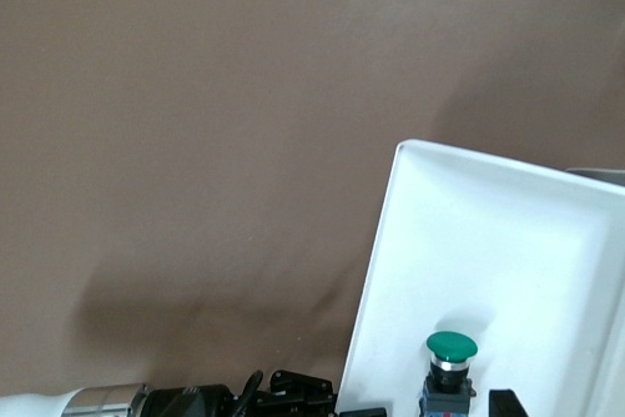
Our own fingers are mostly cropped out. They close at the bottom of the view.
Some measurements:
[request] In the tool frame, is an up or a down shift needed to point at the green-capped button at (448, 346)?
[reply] Down
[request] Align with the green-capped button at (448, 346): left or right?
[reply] Right
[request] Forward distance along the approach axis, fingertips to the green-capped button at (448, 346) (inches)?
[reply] 7.6 inches
